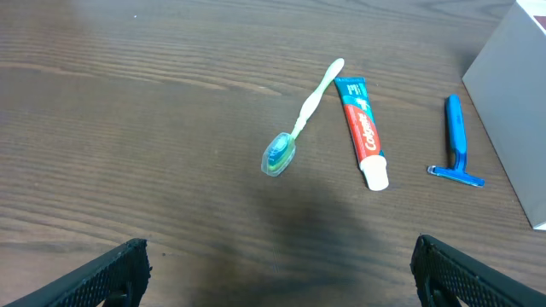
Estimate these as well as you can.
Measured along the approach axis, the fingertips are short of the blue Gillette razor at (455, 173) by 5 inches.
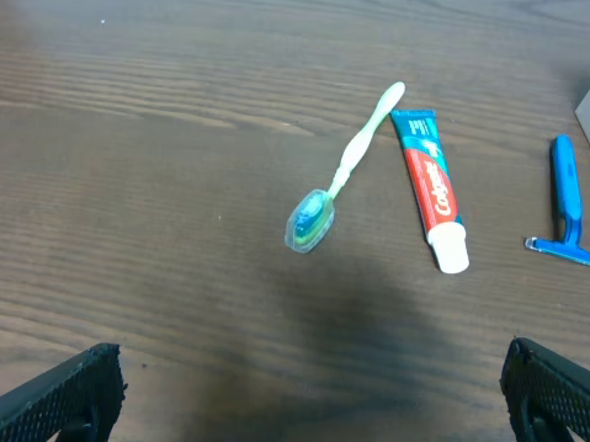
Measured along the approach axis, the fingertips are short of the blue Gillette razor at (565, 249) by 5 inches.
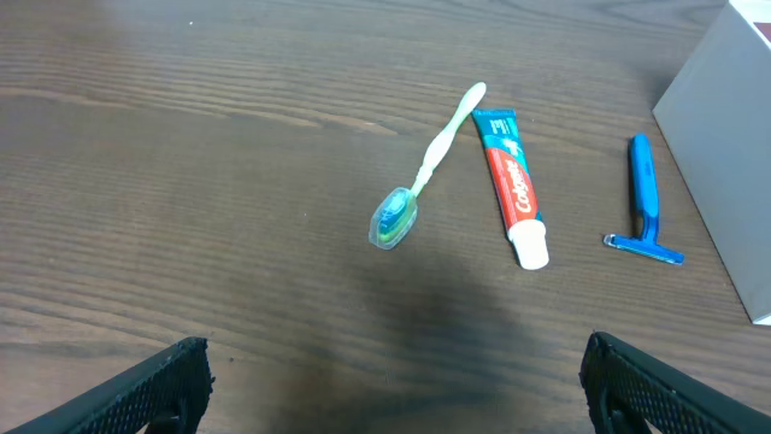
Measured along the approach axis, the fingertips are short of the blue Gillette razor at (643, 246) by 5 inches.
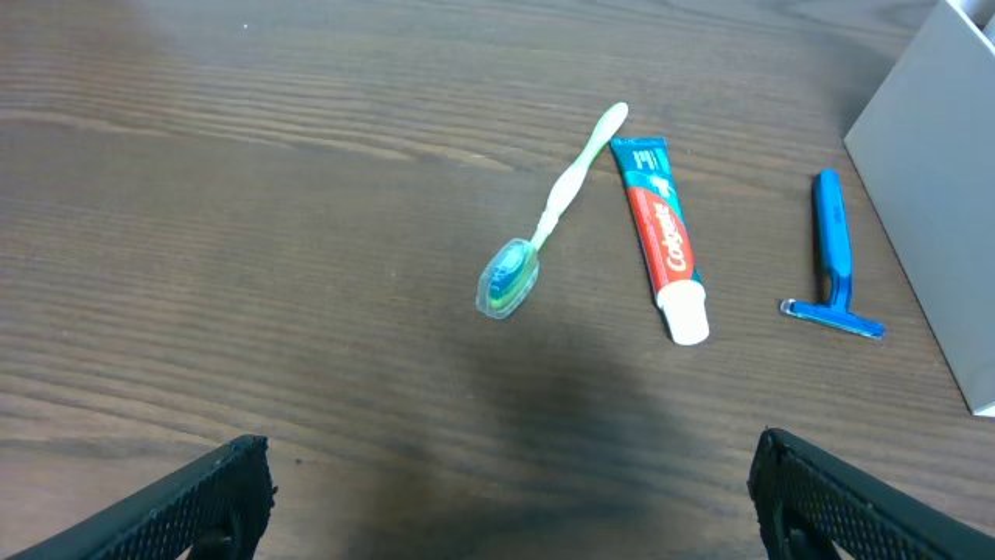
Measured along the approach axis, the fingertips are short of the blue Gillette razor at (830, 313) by 5 inches.
